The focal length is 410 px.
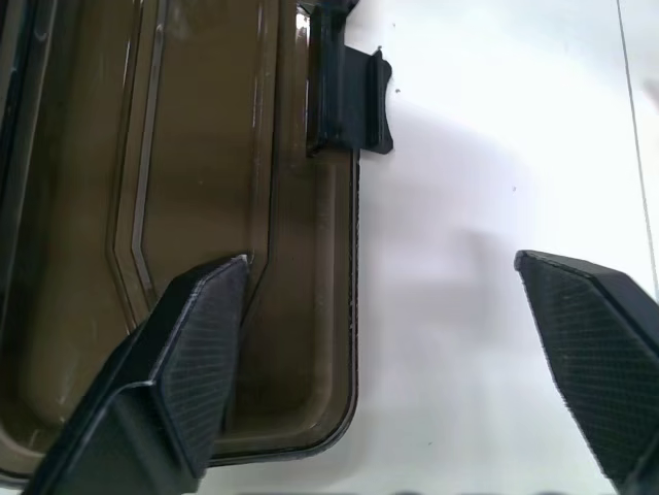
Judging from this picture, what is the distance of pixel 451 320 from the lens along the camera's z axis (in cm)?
13.2

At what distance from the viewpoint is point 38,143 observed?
0.092m

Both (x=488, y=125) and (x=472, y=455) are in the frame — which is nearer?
(x=472, y=455)

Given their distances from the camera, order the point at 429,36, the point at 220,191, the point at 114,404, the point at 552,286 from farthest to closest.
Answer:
the point at 429,36 → the point at 220,191 → the point at 552,286 → the point at 114,404

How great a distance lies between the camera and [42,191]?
3.57 inches

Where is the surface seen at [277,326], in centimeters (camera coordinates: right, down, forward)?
(-1.2, 2.1, 10.5)

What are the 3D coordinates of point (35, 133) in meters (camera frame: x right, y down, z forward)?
(-0.066, -0.026, 0.092)

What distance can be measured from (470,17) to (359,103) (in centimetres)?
9.4

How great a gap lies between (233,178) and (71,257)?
43 millimetres

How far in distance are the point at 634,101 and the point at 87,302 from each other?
0.271m

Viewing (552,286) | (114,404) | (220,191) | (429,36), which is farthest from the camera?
(429,36)

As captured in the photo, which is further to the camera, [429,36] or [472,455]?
[429,36]

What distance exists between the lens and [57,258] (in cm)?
9.1

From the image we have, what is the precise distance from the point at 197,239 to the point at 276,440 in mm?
52

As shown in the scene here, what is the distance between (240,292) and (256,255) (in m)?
0.019

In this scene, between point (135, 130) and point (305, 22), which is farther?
point (305, 22)

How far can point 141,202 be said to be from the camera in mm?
99

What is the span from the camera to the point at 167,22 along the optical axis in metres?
0.112

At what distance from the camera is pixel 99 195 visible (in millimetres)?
96

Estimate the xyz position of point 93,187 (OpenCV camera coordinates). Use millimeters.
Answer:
(-55, -14, 96)

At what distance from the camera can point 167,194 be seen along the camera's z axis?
101mm

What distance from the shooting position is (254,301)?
10.5 cm
